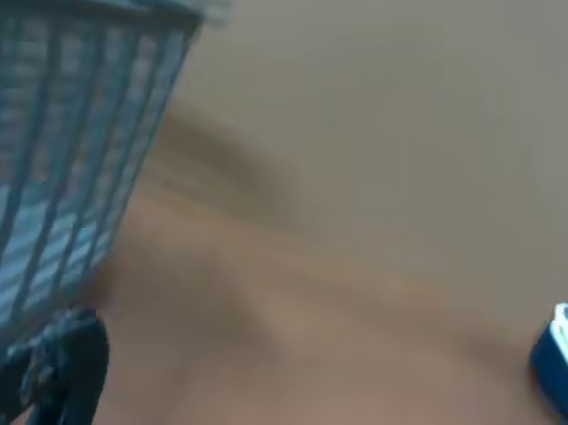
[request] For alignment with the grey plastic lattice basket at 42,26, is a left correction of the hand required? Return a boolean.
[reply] true
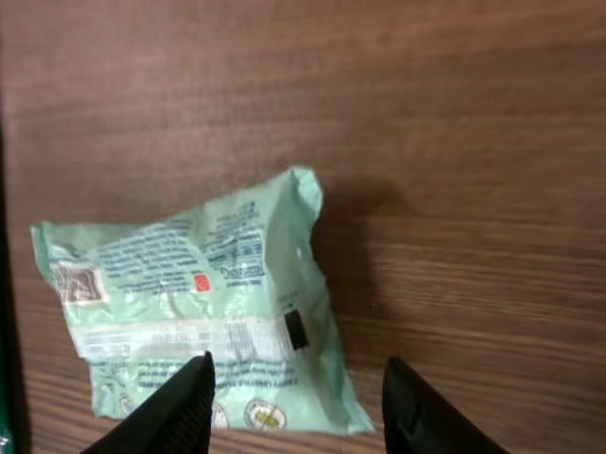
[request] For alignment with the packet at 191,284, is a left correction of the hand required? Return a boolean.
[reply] true
